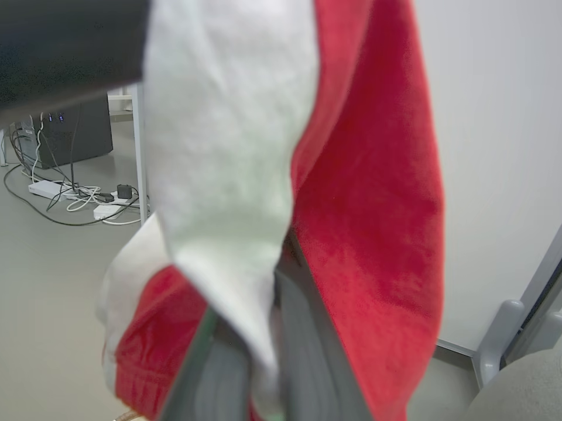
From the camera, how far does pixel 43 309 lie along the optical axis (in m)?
0.71

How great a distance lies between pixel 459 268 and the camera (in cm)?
61.9

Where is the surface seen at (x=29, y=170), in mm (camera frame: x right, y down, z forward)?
(-1380, -220, 1479)

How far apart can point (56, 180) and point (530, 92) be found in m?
1.83

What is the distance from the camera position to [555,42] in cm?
43.8

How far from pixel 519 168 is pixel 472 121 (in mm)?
120

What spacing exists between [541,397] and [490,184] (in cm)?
35.8

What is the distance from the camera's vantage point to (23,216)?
1092mm

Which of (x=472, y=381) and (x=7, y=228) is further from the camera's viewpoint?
(x=7, y=228)

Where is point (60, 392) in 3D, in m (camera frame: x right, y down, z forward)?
(-0.439, 0.363, 0.534)

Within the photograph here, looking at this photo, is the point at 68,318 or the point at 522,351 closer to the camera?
the point at 522,351

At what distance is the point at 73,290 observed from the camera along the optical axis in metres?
0.78

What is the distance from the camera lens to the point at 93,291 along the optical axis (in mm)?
789

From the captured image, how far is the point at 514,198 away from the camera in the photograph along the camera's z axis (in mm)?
536

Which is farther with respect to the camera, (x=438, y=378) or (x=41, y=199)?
(x=41, y=199)

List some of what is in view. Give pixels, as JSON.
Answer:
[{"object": "cloth", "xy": [365, 204]}]

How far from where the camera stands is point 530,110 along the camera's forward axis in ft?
1.58

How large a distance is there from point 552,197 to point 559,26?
281 millimetres
